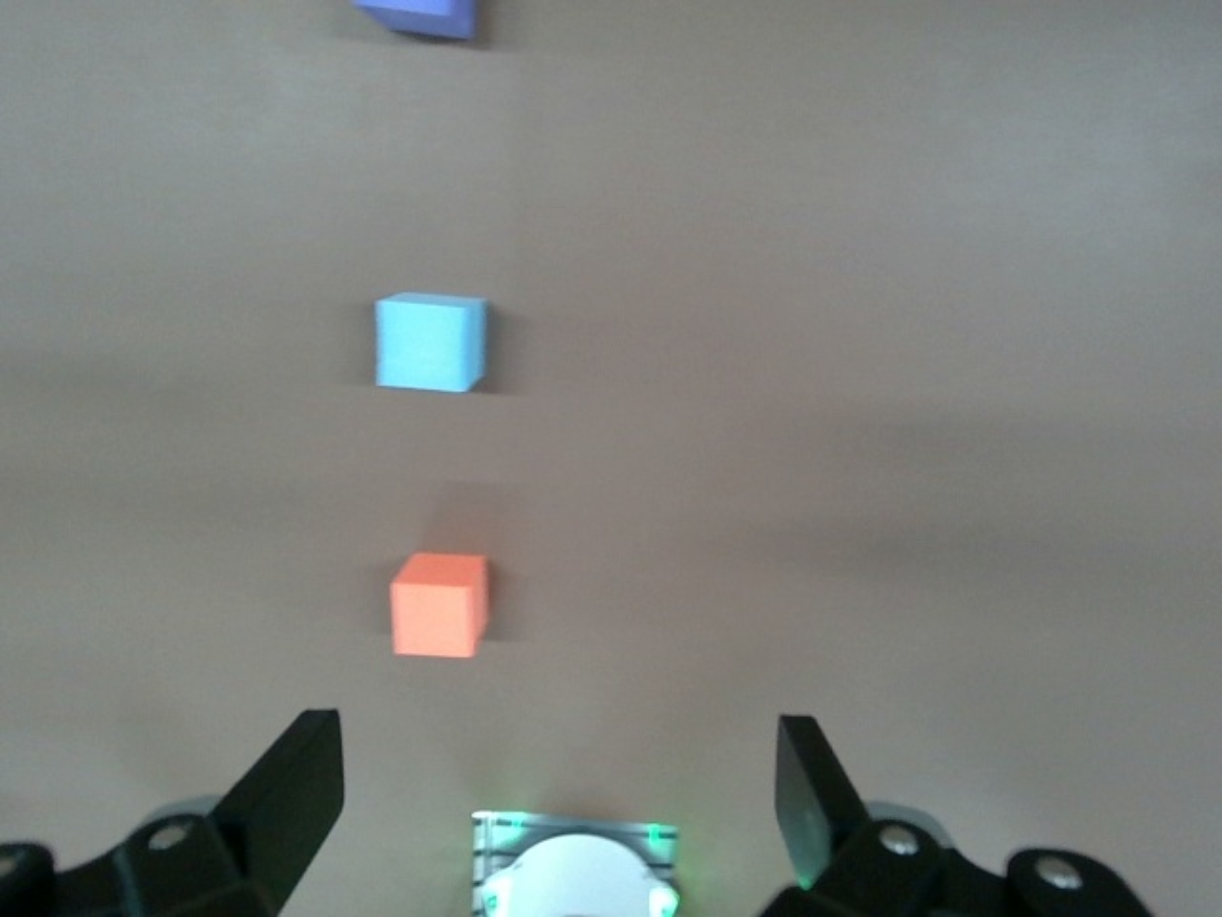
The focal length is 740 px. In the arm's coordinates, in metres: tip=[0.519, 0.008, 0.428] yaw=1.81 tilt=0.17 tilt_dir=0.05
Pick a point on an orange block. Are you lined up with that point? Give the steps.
Orange block: at (440, 591)
Going straight down, the gripper lands at: (613, 380)
Offset right in the image ≈ -0.136 m
Offset up in the image ≈ -0.154 m
Image right, in the arm's axes = (cos(yaw), sin(yaw)) = (cos(1.81), sin(1.81)) = (-0.237, 0.972)
Image up, in the arm's axes = (-sin(yaw), cos(yaw)) = (-0.972, -0.237)
Move = offset right × image right + offset up × image up = -0.136 × (-0.237, 0.972) + (-0.154) × (-0.972, -0.237) = (0.182, -0.096) m
Goal = tip + move = (0.519, 0.008) + (0.182, -0.096) = (0.701, -0.088) m
Length of the move = √(0.182² + (-0.096)²) = 0.206 m
Lined up (within 0.02 m)? 0.206 ≥ 0.02, so no
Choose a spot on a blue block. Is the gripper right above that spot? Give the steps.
Blue block: at (430, 335)
Going straight down, the gripper lands at: (613, 380)
Offset right in the image ≈ -0.124 m
Offset up in the image ≈ 0.045 m
Image right, in the arm's axes = (cos(yaw), sin(yaw)) = (cos(1.81), sin(1.81)) = (-0.237, 0.972)
Image up, in the arm's axes = (-sin(yaw), cos(yaw)) = (-0.972, -0.237)
Move = offset right × image right + offset up × image up = -0.124 × (-0.237, 0.972) + 0.045 × (-0.972, -0.237) = (-0.014, -0.131) m
Goal = tip + move = (0.519, 0.008) + (-0.014, -0.131) = (0.505, -0.123) m
Length of the move = √((-0.014)² + (-0.131)²) = 0.132 m
Lined up (within 0.02 m)? 0.132 ≥ 0.02, so no
